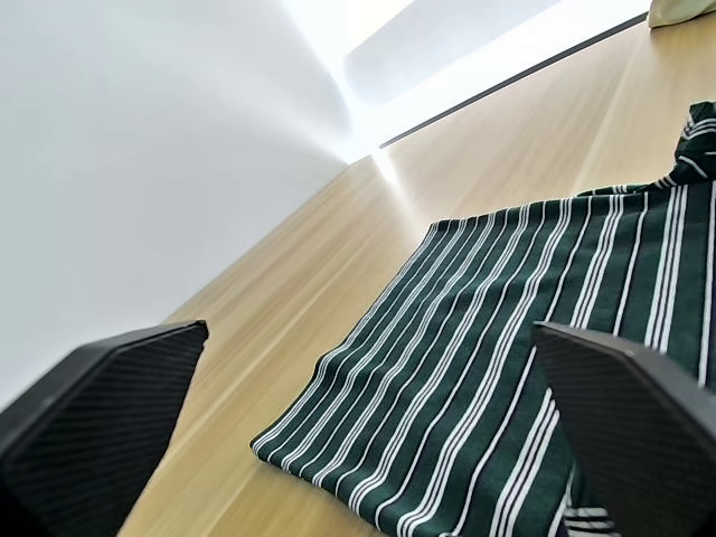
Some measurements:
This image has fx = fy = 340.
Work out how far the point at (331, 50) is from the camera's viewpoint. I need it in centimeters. 88.6 cm
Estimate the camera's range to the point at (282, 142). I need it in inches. 32.5 in
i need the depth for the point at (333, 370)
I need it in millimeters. 275 mm
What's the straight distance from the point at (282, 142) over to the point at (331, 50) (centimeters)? 29.6 cm
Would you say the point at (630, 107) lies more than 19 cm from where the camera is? yes
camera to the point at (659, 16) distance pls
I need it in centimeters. 48.0 cm
